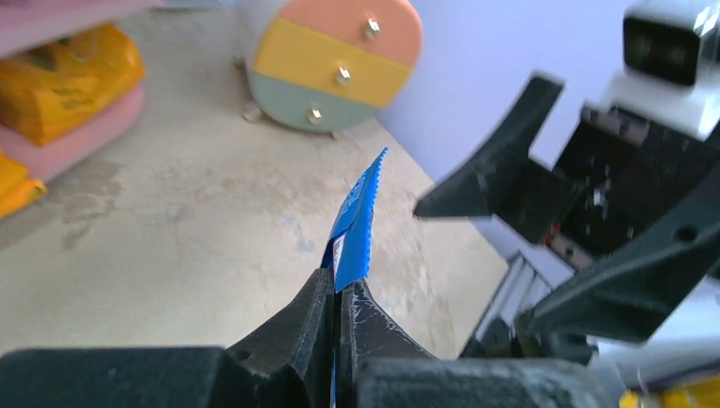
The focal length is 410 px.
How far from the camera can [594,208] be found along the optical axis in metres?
0.24

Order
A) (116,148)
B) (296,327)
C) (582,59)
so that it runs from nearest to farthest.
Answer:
1. (296,327)
2. (116,148)
3. (582,59)

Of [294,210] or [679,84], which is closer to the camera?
[679,84]

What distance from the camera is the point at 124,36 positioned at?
0.41 metres

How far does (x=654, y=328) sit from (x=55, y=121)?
46.5cm

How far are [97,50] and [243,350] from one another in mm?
441

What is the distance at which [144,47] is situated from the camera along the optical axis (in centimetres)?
56.7

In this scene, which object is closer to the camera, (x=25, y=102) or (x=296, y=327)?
(x=296, y=327)

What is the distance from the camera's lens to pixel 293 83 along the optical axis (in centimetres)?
54.5

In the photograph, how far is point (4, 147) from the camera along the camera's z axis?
0.35 meters

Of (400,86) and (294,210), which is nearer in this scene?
(294,210)

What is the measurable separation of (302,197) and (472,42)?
40.0cm

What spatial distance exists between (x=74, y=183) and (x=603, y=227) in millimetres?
462

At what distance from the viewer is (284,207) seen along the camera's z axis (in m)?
0.54

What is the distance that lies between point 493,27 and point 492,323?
1.558 feet

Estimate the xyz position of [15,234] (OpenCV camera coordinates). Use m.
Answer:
(-0.300, 0.027, 0.349)

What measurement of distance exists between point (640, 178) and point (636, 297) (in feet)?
0.22

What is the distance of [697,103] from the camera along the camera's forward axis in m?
0.20

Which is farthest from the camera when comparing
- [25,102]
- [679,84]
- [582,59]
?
[582,59]

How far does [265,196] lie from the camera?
529 mm

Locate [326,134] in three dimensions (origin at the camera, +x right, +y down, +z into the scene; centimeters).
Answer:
(-5.7, -11.6, 68.3)

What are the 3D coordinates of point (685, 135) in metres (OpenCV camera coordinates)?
(0.163, -0.034, 0.201)

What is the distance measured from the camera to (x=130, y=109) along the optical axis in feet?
1.51
